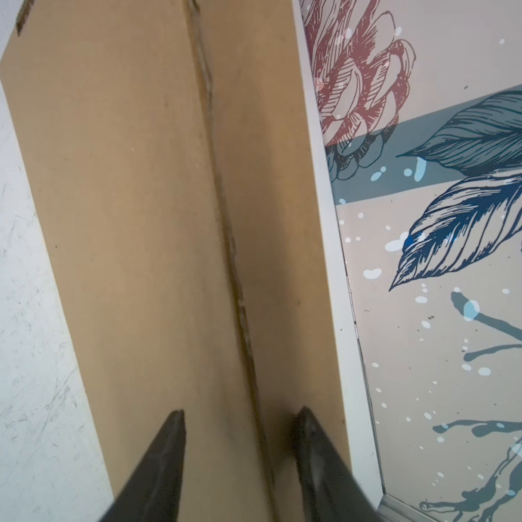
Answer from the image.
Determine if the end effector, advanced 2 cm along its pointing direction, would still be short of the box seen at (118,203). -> Yep.
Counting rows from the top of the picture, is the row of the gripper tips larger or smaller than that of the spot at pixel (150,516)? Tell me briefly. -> The row number is smaller for the gripper tips.
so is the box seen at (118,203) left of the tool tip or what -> Yep.
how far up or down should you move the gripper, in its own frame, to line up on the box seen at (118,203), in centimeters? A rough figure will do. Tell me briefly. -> Roughly 5 cm up.
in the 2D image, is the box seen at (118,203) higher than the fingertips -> Yep.
